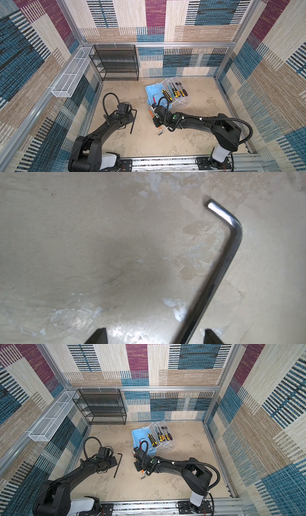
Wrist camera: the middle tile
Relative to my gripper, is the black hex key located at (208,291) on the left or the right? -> right
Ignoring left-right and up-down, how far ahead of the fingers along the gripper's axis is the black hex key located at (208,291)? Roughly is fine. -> approx. 0.04 m
